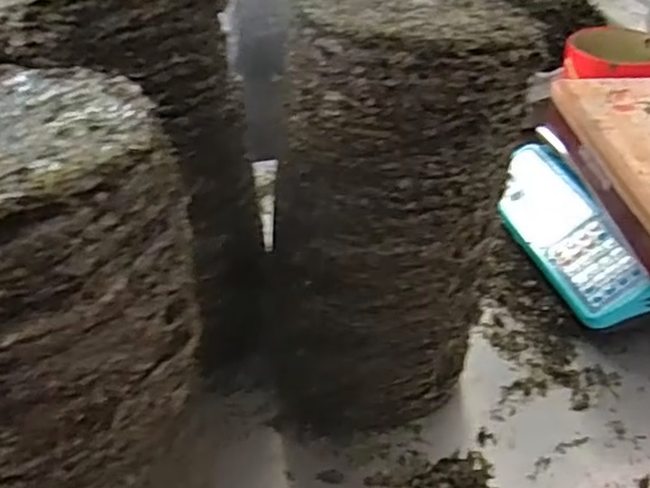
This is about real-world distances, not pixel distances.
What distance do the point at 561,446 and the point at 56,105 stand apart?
0.533m

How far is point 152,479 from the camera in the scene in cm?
48.3

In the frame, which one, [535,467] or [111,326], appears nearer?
[111,326]

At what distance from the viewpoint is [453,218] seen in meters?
0.568

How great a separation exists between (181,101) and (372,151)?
191mm

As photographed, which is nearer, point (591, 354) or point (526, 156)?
point (591, 354)

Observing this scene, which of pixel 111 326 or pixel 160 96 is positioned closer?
pixel 111 326

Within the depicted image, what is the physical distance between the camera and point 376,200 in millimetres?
556

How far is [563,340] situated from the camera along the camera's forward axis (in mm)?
806

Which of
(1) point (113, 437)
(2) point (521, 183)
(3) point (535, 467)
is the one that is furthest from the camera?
(2) point (521, 183)

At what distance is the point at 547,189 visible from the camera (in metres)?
0.971

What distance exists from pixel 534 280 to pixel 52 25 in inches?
24.09

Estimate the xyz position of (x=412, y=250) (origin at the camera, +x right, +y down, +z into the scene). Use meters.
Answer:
(0.070, 0.005, 0.574)

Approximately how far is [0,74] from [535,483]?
0.543 meters

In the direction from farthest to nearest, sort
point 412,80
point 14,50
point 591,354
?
point 591,354, point 14,50, point 412,80

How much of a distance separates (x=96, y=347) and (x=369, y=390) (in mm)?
331

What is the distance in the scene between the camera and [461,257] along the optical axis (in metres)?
0.604

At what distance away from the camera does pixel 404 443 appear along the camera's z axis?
693mm

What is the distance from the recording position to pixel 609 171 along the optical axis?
809 millimetres

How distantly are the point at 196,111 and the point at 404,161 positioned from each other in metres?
0.209

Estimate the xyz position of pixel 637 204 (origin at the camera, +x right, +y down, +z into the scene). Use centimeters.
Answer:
(33.0, -4.2, 73.6)

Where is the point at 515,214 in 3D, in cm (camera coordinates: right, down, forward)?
(26.4, -4.1, 98.5)

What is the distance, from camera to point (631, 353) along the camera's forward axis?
0.782 metres
